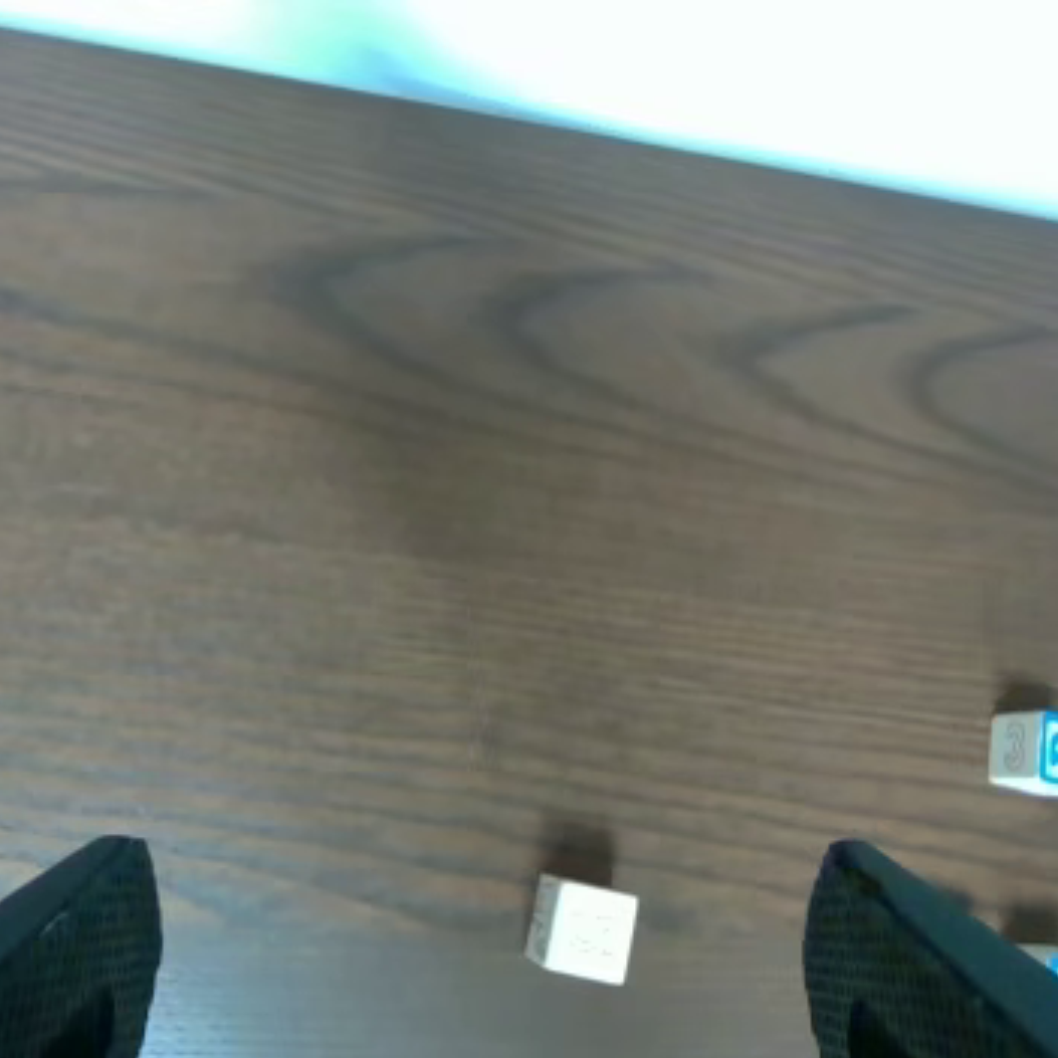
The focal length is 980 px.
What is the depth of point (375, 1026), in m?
0.353
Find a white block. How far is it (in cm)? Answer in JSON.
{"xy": [583, 914], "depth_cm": 34.8}
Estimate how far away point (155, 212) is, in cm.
40.7
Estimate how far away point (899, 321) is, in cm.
47.2
